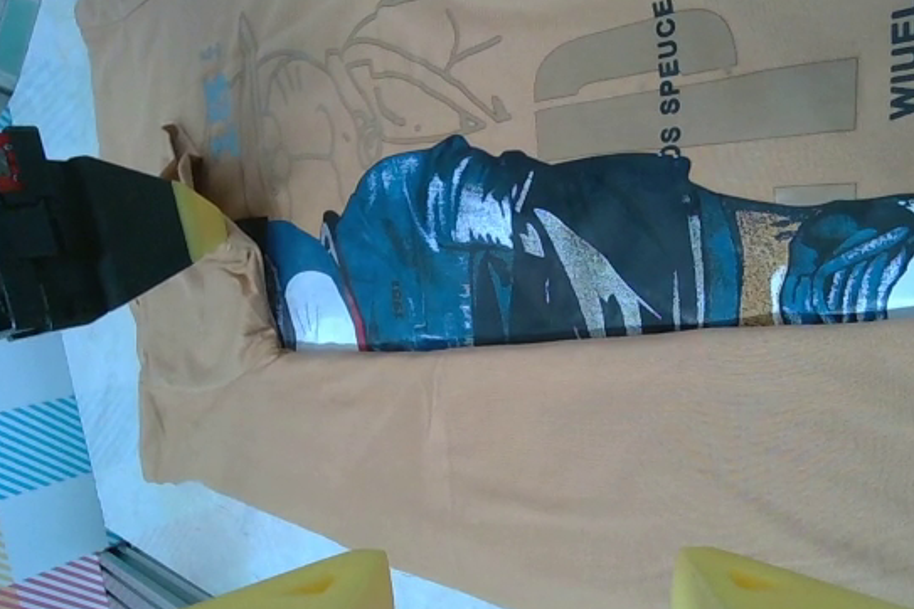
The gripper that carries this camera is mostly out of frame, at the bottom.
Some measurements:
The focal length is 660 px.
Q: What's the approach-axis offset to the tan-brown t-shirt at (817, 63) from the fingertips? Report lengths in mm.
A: 107
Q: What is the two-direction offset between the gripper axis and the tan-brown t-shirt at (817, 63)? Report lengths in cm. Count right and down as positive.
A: (+7.1, -6.1)
